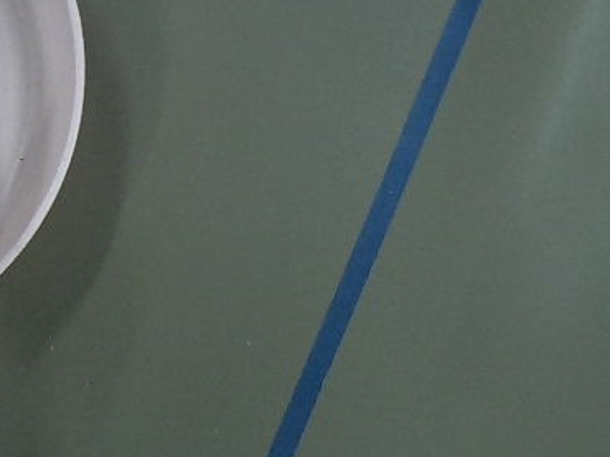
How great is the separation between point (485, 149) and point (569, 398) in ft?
0.37

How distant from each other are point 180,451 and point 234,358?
4.1 cm

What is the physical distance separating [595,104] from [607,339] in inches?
3.98

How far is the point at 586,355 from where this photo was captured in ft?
1.12

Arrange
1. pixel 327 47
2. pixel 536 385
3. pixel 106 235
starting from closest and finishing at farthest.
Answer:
pixel 106 235 → pixel 327 47 → pixel 536 385

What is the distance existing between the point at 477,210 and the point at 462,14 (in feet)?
0.27

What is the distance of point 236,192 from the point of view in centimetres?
30.1

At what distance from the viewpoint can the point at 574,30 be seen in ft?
1.12

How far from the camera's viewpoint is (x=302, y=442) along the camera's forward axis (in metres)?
0.31

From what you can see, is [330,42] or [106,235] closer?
[106,235]

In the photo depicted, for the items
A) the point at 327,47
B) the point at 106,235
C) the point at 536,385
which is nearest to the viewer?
the point at 106,235

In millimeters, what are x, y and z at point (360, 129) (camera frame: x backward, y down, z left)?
(-315, -40, -22)

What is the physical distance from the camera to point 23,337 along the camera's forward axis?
10.92 inches

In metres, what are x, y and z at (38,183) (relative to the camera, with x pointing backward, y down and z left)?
(-0.261, -0.016, 0.093)

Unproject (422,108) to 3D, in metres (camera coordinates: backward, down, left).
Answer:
(-0.323, -0.050, -0.048)

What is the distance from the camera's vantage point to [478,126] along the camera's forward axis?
1.080 feet

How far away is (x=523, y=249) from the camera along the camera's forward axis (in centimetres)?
33.4

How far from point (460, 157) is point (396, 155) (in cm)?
2.8

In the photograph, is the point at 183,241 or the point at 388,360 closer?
the point at 183,241

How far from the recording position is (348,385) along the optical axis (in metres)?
0.31

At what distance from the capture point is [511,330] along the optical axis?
332 millimetres

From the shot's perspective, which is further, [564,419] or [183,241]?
[564,419]

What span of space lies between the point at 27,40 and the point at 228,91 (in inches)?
3.08
